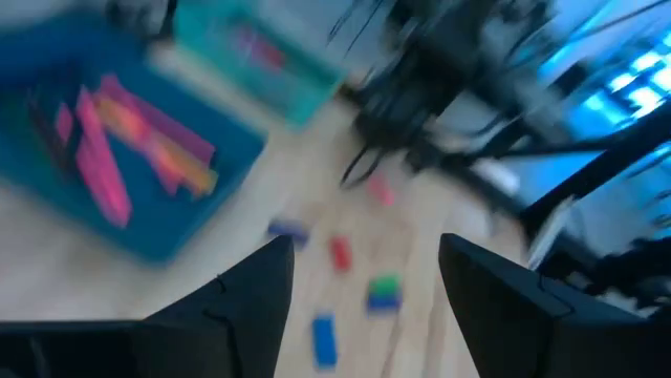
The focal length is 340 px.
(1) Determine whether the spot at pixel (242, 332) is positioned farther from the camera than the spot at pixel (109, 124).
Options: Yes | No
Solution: No
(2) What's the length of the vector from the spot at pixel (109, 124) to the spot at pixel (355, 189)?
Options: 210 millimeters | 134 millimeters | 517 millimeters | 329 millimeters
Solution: 329 millimeters
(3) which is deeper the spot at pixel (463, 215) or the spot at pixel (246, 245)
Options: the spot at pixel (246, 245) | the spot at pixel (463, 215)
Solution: the spot at pixel (463, 215)
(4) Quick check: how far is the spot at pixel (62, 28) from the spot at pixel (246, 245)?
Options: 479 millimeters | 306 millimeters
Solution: 306 millimeters
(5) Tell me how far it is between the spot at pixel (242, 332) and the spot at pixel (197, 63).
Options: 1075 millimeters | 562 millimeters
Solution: 562 millimeters
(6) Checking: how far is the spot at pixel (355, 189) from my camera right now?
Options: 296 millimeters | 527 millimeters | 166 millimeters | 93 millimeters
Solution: 527 millimeters
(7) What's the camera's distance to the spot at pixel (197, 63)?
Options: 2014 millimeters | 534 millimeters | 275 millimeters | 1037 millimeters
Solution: 534 millimeters
